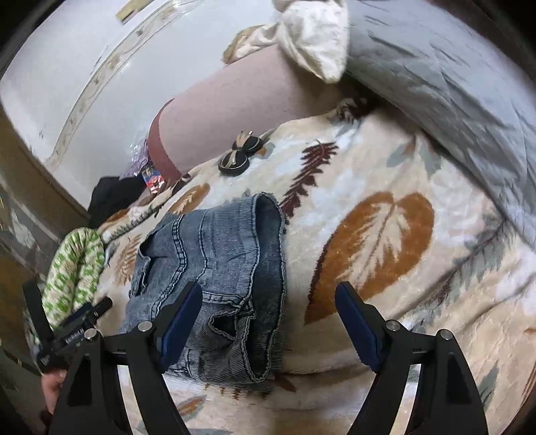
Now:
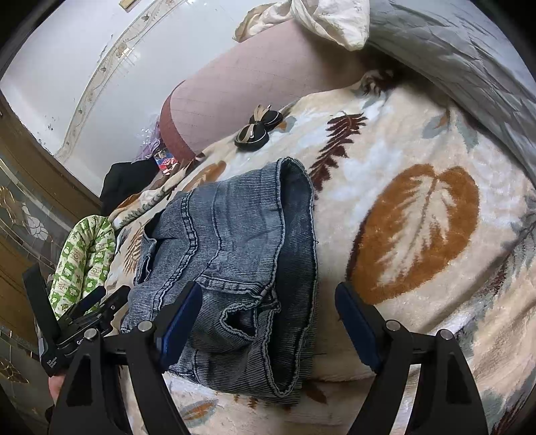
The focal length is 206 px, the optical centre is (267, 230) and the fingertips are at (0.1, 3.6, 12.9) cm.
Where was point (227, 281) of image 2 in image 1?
[213, 294]
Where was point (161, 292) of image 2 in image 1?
[157, 303]
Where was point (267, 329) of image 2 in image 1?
[245, 330]
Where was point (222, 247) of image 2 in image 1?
[208, 265]
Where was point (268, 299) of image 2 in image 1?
[246, 308]
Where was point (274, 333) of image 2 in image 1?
[250, 334]
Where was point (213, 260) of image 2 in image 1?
[201, 277]
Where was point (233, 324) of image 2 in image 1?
[218, 327]
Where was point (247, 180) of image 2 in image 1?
[228, 212]
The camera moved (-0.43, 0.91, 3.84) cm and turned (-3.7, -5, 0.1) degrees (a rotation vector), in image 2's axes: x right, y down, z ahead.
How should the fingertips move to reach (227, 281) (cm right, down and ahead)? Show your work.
Match in image 1: (213, 294)
Lens distortion: small
Corrected for the turn = (213, 294) rotated by (3.7, 5, -0.1) degrees = (233, 279)
Disparity in x = 233 − 227 = 6 px, too small to triangulate
Depth by eye ≈ 15.1 cm
Right of the camera ≈ -3.0 cm
Down from the camera ≈ 3.9 cm
Offset = (right, down, depth) − fingertips = (-3.0, 3.9, 15.1) − (0.1, 3.6, 12.9) = (-3.1, 0.3, 2.2) cm
Between the fingers? no
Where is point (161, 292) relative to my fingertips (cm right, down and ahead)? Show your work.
Match in image 1: (157, 303)
Lens distortion: too large to triangulate
Depth by eye ≈ 15.7 cm
Right of the camera ≈ -9.3 cm
Down from the camera ≈ 5.4 cm
Offset = (right, down, depth) − fingertips = (-9.3, 5.4, 15.7) − (0.1, 3.6, 12.9) = (-9.4, 1.8, 2.8) cm
Between the fingers? no
